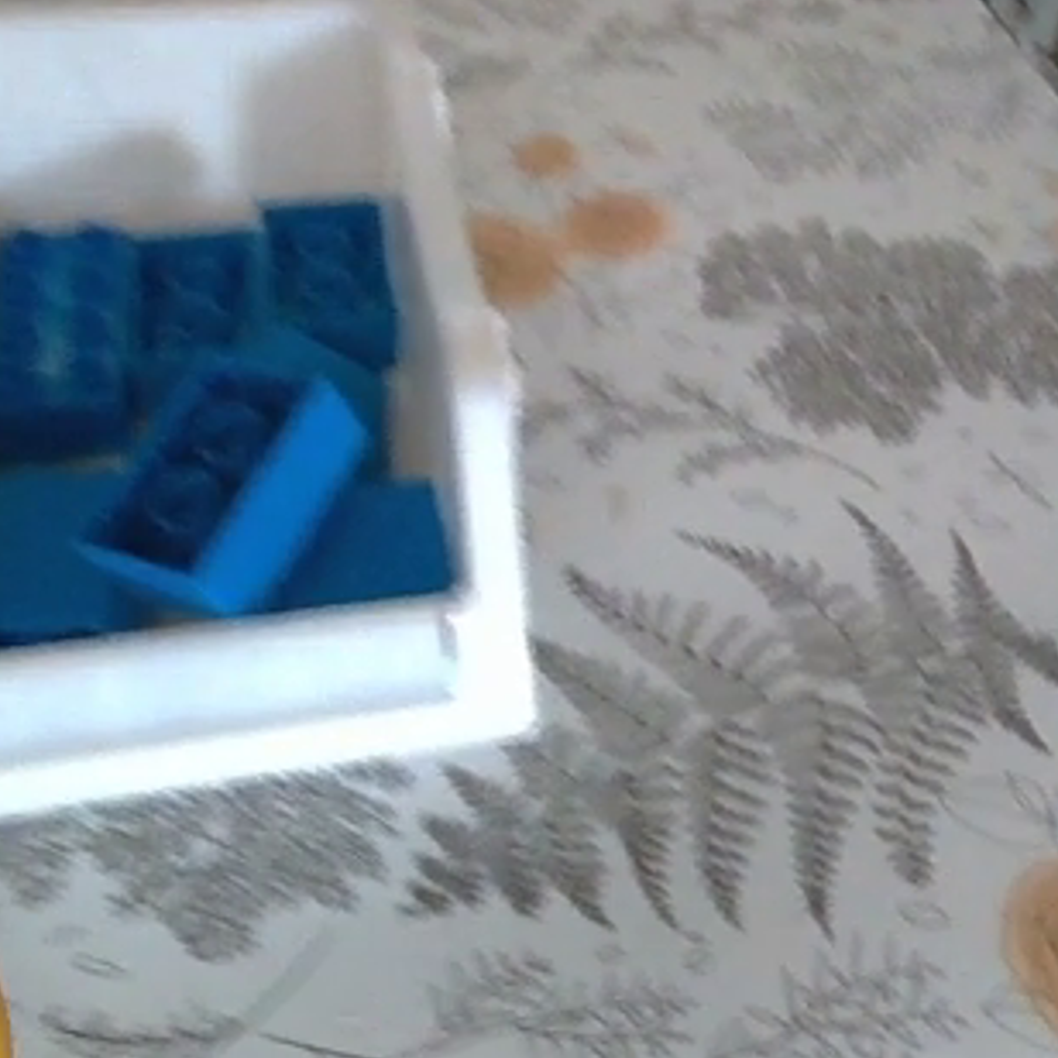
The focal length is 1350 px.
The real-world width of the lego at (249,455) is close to 3.7 cm.
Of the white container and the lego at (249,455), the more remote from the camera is the white container.
